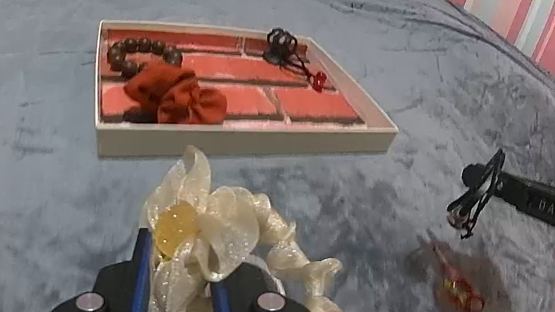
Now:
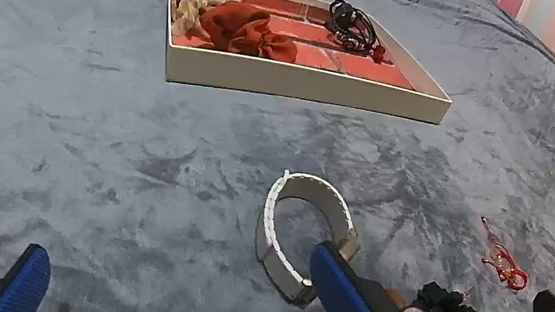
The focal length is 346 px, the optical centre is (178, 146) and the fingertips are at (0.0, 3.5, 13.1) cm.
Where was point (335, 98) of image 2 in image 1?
[272, 149]
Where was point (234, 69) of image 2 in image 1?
[162, 140]
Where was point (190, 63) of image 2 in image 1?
[118, 140]
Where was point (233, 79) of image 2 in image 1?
[163, 148]
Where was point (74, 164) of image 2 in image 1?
[16, 267]
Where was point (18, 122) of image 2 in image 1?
out of view
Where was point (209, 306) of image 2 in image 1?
out of view
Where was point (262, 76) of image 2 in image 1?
[193, 141]
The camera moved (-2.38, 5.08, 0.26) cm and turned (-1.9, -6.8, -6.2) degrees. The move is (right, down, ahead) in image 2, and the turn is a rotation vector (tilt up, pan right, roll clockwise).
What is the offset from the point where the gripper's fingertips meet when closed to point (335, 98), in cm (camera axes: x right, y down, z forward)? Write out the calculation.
Match in image 1: (272, 149)
Lens distortion: too large to triangulate
Depth by eye ≈ 30.1 cm
Right of the camera ≈ 14.8 cm
Down from the camera ≈ -4.6 cm
From the fingertips = (right, down, depth) - fingertips = (14.8, -4.6, 30.1) - (0.0, 3.5, 13.1) = (14.8, -8.1, 17.0) cm
If I closed now, would that point be between the fingertips? no
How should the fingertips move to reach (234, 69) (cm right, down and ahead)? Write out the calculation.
Match in image 1: (162, 140)
Lens distortion: small
Without the rotation = (162, 140) rotated by (1.9, 6.8, 6.2) degrees = (204, 129)
Disparity in y = 129 - 69 = 60 px
Pixels from centre = 129 - 146 = -17 px
Depth = (focal length · move down - pixels from centre · move ahead) / disparity = (346 · 5.08 - (-17) · 0.26) / 60 = (1757.68 - (-4.42)) / 60 = 1762.1 / 60 = 29.4 cm
Right of the camera ≈ 4.8 cm
Down from the camera ≈ -6.7 cm
From the fingertips = (right, down, depth) - fingertips = (4.8, -6.7, 29.4) - (0.0, 3.5, 13.1) = (4.8, -10.2, 16.3) cm
If I closed now, would that point be between the fingertips? no
